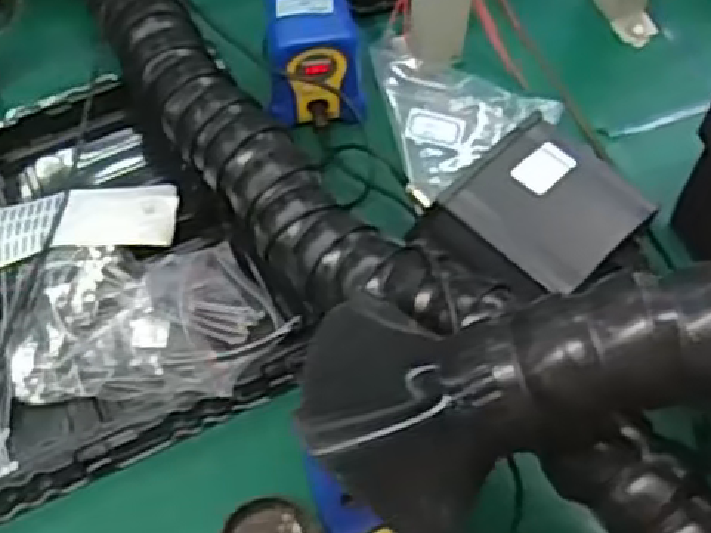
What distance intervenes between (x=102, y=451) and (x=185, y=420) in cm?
7.1

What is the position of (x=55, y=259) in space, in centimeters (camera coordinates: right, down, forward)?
(-26.3, -0.7, 85.5)

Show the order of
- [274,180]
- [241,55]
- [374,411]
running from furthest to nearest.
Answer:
1. [241,55]
2. [274,180]
3. [374,411]

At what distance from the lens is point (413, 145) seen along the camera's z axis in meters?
0.98

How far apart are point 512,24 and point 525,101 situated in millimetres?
99

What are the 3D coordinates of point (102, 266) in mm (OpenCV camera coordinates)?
(-222, 0, 858)

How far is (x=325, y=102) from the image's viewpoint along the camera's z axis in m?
0.97

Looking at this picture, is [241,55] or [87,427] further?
[241,55]

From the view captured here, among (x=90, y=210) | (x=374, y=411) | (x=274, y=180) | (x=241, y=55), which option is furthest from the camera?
(x=241, y=55)

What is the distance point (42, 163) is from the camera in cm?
96.3

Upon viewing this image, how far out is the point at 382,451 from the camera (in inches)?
19.51

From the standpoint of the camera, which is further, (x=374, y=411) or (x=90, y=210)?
(x=90, y=210)

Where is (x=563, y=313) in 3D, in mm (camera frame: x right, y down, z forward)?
(113, 26, 545)

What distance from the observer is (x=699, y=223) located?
2.866 ft

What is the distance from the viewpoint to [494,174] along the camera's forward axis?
2.735ft

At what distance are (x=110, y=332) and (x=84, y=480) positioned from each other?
12.3 centimetres

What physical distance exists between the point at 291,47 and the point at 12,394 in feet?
1.29

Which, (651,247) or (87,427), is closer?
(87,427)

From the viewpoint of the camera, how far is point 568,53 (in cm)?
114.3

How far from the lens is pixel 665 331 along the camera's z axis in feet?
1.72

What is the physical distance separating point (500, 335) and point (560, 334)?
39 millimetres

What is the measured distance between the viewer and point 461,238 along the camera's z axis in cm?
82.7

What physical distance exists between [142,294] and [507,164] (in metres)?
0.33
